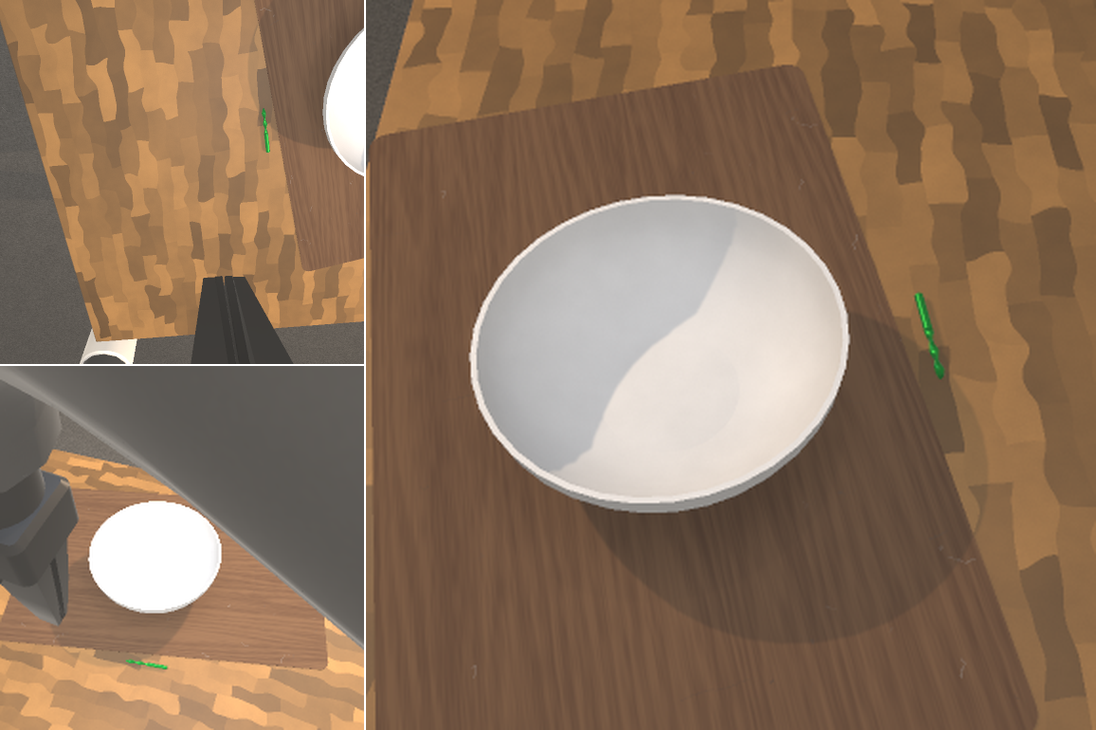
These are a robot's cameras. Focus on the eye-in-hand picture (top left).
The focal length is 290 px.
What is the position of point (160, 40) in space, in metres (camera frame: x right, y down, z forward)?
(-0.023, -0.158, 0.321)

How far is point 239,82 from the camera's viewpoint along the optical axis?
13.28 inches

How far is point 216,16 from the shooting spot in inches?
12.25

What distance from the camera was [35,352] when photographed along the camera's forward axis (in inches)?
61.53

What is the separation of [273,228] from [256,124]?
0.515 feet

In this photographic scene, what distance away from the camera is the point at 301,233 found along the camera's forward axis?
1.366 feet

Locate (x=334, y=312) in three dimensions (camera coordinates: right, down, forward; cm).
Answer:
(25.8, 22.0, 47.7)

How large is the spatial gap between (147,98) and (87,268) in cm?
27.3

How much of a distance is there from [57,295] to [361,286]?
1.352m

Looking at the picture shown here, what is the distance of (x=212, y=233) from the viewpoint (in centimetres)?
41.9

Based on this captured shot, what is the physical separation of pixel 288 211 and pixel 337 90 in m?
0.169

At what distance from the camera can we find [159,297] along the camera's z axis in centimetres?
46.7

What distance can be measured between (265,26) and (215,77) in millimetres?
76

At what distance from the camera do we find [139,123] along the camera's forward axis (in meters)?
0.358

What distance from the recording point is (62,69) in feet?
1.101

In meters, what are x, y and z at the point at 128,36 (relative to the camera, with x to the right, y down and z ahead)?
(-0.059, -0.161, 0.321)

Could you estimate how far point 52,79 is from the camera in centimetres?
34.0

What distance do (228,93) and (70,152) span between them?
0.211 meters
